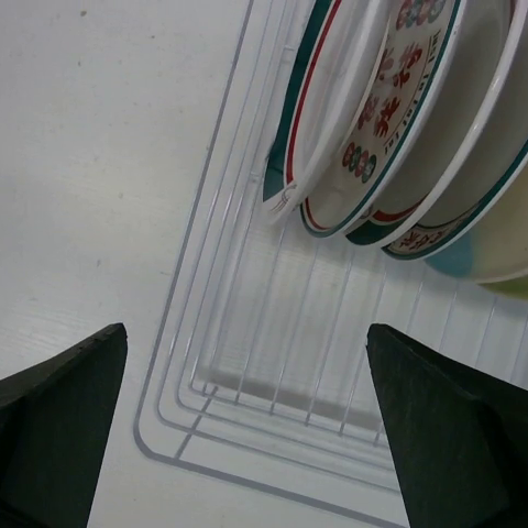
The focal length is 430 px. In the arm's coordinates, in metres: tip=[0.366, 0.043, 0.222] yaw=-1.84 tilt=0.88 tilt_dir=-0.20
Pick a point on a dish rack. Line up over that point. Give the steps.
Dish rack: pixel (259, 400)
Going straight down, the gripper lands at: (270, 302)
Error right in the image ≈ -0.011 m
Error up in the image ≈ -0.086 m
Image right, in the arm's axes = (cos(yaw), sin(yaw)) = (cos(-1.84), sin(-1.84)) = (-0.266, -0.964)
Image up, in the arm's axes = (-sin(yaw), cos(yaw)) = (0.964, -0.266)
Move = error right * image right + error up * image up = -0.011 * (-0.266, -0.964) + (-0.086) * (0.964, -0.266) = (-0.080, 0.033) m
New position = tip + move = (0.366, 0.043) + (-0.080, 0.033) = (0.286, 0.076) m
Length of the move = sqrt((-0.080)^2 + 0.033^2) = 0.087 m
Already lined up (within 0.02 m)? 0.087 >= 0.02, so no
